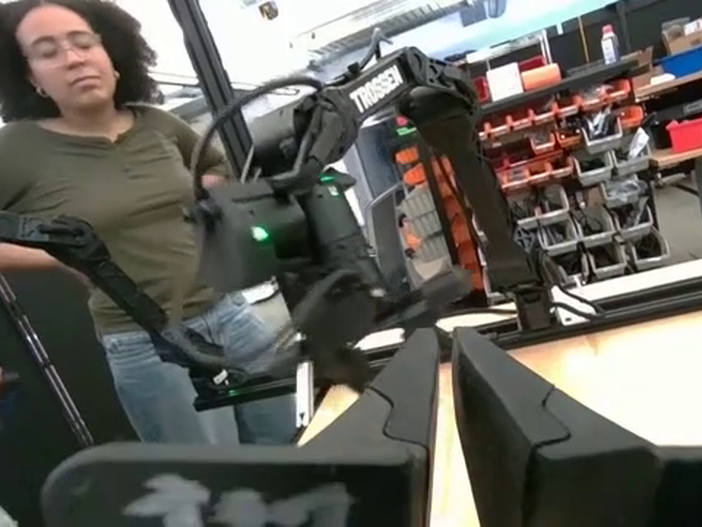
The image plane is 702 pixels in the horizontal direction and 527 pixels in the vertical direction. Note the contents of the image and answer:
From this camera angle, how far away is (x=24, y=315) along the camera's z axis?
2.11 meters

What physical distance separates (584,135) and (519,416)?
2116mm

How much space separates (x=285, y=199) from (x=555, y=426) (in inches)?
12.50

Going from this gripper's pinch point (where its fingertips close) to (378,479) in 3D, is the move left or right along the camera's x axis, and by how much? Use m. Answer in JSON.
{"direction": "left", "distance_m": 0.019}

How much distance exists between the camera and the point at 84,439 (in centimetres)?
214.8

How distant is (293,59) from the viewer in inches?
174.78

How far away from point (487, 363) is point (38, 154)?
3.008ft

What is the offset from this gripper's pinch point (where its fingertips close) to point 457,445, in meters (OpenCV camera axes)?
(0.102, 0.192, 0.428)

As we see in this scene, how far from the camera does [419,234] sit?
265.4 cm

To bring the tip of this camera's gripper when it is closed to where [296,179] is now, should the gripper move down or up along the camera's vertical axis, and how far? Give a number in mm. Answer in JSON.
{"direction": "up", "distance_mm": 81}

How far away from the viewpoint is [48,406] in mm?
2090

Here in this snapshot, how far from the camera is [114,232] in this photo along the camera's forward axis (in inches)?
33.72

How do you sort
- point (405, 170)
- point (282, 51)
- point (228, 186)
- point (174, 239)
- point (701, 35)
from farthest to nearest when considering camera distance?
1. point (282, 51)
2. point (701, 35)
3. point (405, 170)
4. point (174, 239)
5. point (228, 186)

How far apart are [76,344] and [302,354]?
2215 millimetres

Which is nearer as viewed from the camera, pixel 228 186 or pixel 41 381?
pixel 228 186

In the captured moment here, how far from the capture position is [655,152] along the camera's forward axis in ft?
6.24

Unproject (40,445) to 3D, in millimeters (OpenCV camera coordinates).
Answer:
(-1256, 741, 2028)

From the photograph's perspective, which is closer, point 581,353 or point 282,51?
point 581,353

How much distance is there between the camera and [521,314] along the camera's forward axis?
2.261ft

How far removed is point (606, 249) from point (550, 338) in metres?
1.59

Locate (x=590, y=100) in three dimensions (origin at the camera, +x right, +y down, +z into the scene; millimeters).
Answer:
(976, -666, 1841)

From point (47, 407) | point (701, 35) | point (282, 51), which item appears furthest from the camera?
point (282, 51)

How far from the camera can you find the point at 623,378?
1.749ft

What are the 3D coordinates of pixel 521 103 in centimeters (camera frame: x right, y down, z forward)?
(71.6, -67.2, 192.3)

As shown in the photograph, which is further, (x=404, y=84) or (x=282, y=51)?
(x=282, y=51)

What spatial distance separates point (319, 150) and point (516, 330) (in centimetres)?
48.0

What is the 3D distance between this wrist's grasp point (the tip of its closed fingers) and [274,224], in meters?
0.25
